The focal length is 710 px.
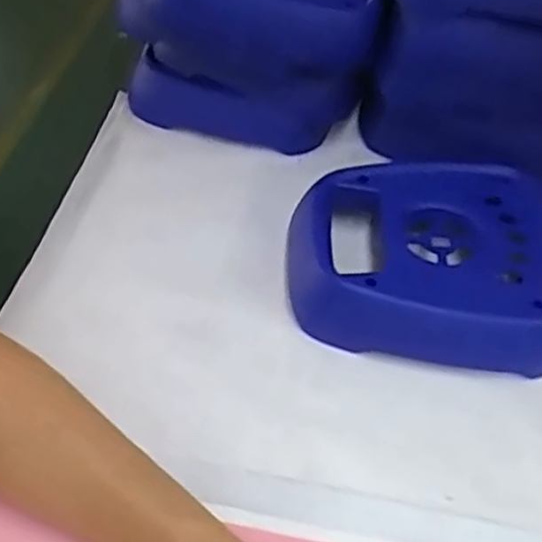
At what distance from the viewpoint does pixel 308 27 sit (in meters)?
0.504

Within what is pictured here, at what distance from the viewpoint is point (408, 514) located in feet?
1.227

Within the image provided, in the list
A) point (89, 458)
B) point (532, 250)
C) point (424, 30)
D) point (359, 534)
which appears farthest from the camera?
point (424, 30)

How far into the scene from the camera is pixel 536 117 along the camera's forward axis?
52.5 centimetres

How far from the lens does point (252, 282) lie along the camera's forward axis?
0.495m

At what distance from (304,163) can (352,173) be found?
0.085 meters

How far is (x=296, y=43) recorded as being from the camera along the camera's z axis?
0.515 m

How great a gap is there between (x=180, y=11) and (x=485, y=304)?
31.0 centimetres

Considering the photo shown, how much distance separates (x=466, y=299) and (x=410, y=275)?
36 millimetres

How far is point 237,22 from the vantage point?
524 millimetres

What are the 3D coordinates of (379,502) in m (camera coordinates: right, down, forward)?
(0.058, 0.124, 0.377)

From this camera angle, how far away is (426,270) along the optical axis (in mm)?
450

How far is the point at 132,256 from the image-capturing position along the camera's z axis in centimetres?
51.0

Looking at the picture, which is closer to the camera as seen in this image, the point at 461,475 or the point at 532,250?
the point at 461,475

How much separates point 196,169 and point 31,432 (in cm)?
29.1

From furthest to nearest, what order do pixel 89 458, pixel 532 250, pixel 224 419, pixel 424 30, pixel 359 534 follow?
1. pixel 424 30
2. pixel 532 250
3. pixel 224 419
4. pixel 359 534
5. pixel 89 458

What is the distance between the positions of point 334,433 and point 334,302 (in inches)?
3.19

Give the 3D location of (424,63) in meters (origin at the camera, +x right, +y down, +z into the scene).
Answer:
(0.108, -0.147, 0.524)

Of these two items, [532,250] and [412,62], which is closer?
[532,250]

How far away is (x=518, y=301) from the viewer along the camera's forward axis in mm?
433

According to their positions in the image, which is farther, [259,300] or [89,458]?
[259,300]

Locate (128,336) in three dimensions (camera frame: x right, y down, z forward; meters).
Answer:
(-0.093, 0.043, 0.454)

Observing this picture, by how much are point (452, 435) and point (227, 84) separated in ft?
1.045
